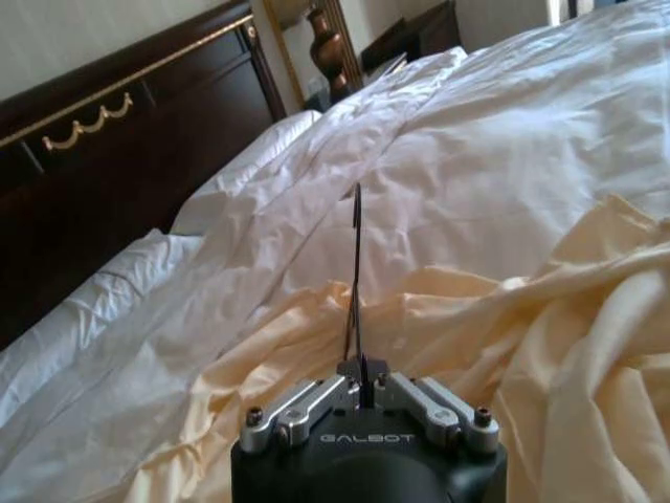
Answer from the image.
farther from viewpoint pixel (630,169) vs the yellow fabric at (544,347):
Pixel (630,169)
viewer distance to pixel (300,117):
166.8 centimetres
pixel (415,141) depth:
89.7 centimetres
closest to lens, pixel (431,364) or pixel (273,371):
Pixel (431,364)
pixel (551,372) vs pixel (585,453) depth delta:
7.5 centimetres
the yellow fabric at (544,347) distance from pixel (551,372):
2.1 centimetres
